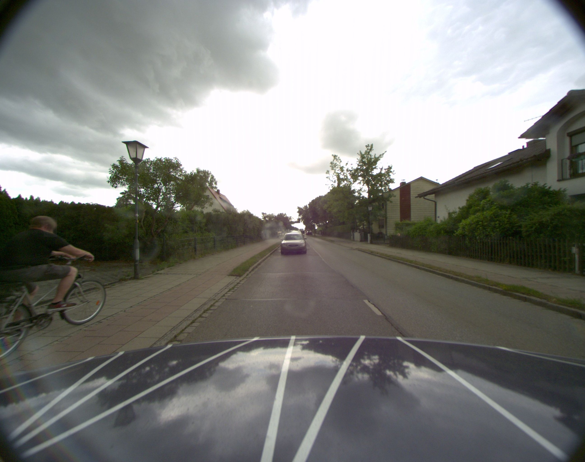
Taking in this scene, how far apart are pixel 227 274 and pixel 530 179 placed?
15934mm

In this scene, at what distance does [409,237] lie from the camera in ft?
47.2

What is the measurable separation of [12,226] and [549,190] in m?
22.8

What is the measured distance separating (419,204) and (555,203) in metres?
21.5

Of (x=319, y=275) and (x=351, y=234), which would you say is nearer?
(x=319, y=275)

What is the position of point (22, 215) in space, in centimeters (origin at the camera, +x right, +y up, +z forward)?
(-1149, 75, 872)

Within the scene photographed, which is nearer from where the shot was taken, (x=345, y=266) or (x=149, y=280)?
(x=149, y=280)

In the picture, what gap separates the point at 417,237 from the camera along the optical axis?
1345 centimetres

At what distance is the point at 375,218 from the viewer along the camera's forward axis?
88.7ft

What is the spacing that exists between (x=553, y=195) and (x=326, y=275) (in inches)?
416

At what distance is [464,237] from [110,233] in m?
15.4

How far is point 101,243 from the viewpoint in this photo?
361 inches

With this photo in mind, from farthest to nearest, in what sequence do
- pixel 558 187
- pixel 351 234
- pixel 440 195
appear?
pixel 351 234
pixel 440 195
pixel 558 187

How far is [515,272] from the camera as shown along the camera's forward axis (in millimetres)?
7071

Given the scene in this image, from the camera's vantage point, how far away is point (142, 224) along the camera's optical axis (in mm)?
10424

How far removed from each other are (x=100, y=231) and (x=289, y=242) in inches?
373

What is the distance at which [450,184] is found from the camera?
51.3ft

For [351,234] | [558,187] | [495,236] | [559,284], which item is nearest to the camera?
[559,284]

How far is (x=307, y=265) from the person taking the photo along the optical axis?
976 cm

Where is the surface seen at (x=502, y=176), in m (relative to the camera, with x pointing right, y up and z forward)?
(12.53, 3.41, 12.31)

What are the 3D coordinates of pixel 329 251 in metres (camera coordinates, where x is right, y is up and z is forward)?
(2.81, -1.43, 16.22)

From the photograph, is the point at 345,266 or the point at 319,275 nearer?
the point at 319,275

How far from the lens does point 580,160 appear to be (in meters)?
8.62
